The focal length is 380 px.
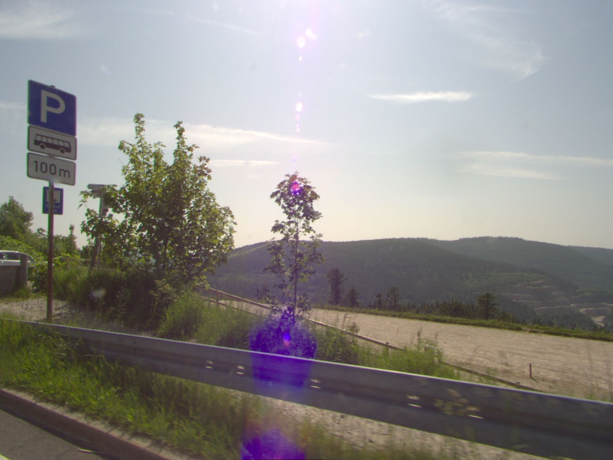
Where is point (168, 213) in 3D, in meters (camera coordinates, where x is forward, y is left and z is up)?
(8.84, 3.30, 0.38)

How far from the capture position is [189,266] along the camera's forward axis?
9.22 m

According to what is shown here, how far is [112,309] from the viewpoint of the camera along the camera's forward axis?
24.3 feet

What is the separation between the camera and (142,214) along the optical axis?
26.6 feet

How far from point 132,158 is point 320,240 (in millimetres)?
5038

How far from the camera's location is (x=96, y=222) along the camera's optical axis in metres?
8.88

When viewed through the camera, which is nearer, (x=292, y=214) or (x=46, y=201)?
(x=292, y=214)

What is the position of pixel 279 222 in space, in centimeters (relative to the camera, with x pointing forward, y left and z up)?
(851, 64, 17)

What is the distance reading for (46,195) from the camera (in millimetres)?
12436

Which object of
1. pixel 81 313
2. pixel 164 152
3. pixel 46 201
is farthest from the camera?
pixel 46 201

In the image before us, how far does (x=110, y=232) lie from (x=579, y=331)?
4603 cm

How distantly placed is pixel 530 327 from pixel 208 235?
1728 inches

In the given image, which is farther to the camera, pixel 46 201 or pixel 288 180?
pixel 46 201

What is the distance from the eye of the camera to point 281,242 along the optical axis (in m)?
9.37

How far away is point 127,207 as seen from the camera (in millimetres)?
9514

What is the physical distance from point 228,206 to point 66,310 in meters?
4.89

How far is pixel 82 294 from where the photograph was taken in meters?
9.33

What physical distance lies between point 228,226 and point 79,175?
17.5ft

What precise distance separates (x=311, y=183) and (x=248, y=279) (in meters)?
3.42

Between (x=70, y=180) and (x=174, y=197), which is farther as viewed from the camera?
(x=174, y=197)

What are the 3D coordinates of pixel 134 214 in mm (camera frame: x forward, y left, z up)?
(8103, 3791, 318)

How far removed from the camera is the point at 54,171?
4810 millimetres

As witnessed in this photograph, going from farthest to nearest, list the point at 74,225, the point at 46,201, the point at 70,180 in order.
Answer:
1. the point at 74,225
2. the point at 46,201
3. the point at 70,180
